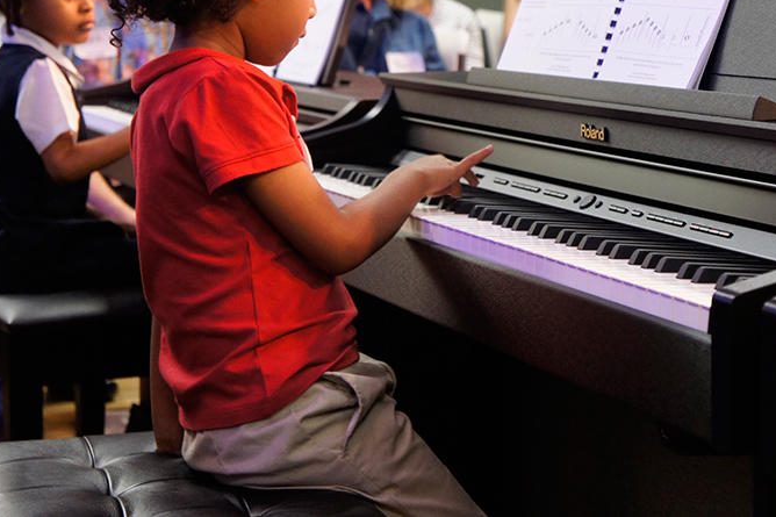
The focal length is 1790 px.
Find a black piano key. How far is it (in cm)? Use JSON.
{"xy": [691, 259], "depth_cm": 176.7}
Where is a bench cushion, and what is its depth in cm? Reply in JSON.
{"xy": [123, 485], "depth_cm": 186.8}
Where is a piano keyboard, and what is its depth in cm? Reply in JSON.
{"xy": [574, 241], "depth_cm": 187.9}
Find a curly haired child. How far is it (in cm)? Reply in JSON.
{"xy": [252, 176], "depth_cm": 178.8}
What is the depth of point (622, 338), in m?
1.741
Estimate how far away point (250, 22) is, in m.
1.898
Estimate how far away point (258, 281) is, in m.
1.815
